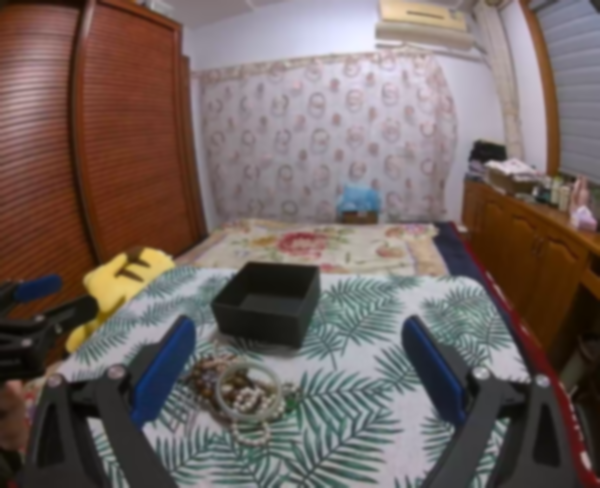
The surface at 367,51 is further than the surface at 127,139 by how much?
Estimated 0.80 meters.
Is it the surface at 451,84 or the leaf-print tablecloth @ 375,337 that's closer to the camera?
It looks like the leaf-print tablecloth @ 375,337 is nearer.
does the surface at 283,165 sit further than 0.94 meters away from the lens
yes
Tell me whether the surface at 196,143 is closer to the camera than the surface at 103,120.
no
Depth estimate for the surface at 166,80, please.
Looks like 1.05 meters.
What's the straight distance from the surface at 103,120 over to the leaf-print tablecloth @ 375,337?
I get 1.18 meters.
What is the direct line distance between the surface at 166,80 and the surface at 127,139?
That's roughly 0.47 meters.
